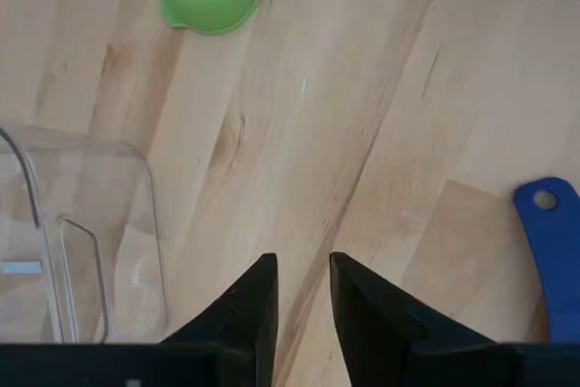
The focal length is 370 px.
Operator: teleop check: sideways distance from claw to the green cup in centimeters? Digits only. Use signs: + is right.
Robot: -4.6
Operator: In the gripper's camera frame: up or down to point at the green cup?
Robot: up
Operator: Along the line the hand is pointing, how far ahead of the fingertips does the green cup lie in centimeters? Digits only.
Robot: 14.9
